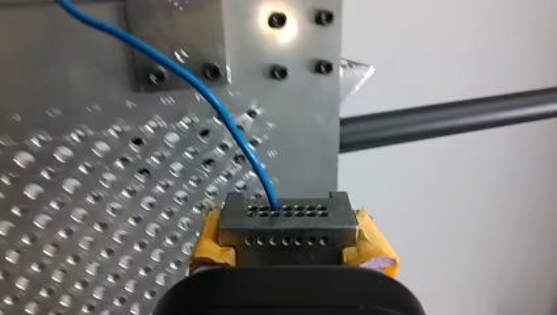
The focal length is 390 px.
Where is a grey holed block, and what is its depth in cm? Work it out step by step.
Position in the image: (287, 230)
Edge pixels: (217, 229), (357, 229)
Apparent size = 357 − 217 = 140 px
Real size ≈ 4.2 cm
Distance from the camera = focal length × real size / apparent size = 390 × 4.2 / 140 = 11.7 cm
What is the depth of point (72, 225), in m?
0.242
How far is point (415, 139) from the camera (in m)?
0.335
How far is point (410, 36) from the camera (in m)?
0.318
